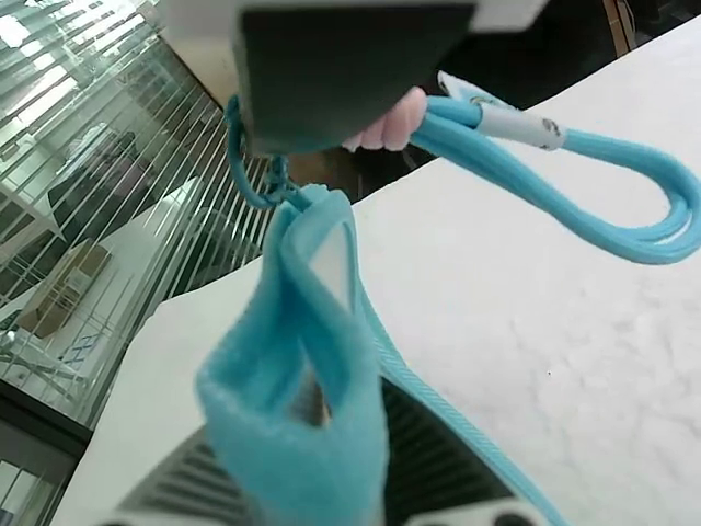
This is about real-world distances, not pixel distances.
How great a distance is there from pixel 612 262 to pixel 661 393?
72 millimetres

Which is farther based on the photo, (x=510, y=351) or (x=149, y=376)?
(x=149, y=376)

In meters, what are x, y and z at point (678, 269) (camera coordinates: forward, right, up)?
(0.235, 0.154, -0.003)

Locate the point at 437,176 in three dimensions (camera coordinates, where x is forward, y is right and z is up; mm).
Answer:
(369, 64, 64)

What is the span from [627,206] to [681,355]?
90 millimetres

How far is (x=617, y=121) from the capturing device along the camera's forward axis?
1.007 ft

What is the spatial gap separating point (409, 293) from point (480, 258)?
50mm

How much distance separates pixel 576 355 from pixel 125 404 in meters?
0.359

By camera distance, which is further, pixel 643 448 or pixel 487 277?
pixel 487 277

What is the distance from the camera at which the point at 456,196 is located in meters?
0.346

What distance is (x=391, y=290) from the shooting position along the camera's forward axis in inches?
12.91

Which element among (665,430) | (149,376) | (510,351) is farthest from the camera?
(149,376)

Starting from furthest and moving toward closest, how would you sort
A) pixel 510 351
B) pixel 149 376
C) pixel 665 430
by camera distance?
pixel 149 376 → pixel 510 351 → pixel 665 430

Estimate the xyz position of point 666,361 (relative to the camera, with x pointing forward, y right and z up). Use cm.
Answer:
(21.5, 13.6, -4.2)

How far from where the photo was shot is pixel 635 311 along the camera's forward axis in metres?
0.234

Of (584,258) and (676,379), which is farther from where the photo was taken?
(584,258)

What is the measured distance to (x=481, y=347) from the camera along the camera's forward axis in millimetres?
267

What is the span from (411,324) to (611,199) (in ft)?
0.437

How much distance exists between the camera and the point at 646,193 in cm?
26.7

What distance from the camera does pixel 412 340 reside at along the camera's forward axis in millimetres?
295

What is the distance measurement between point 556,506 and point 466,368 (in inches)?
3.07

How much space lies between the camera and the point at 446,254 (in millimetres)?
320

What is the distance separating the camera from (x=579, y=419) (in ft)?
0.723
